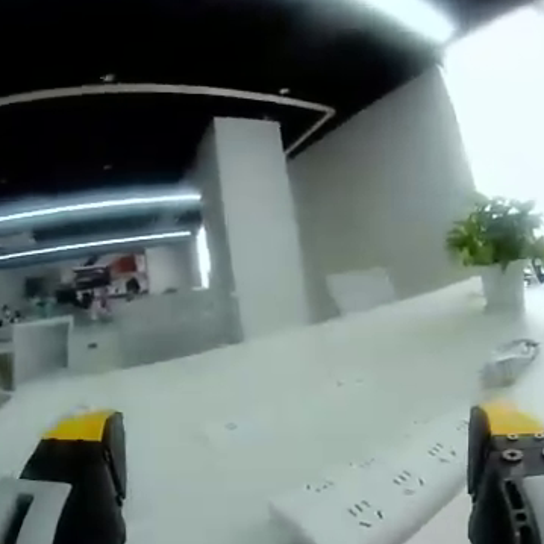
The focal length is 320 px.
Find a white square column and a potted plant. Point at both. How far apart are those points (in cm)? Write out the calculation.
White square column: at (240, 176), depth ≈ 283.6 cm
Potted plant: at (496, 240), depth ≈ 75.2 cm
Gap across the image ≈ 125.2 cm
Depth gap = 283.6 - 75.2 = 208.4 cm
Total distance = √(gap across the image² + depth gap²) = √(125.2² + 208.4²) = 243.1 cm
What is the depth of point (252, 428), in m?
0.395
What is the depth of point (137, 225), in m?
4.263
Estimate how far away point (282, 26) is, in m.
1.851
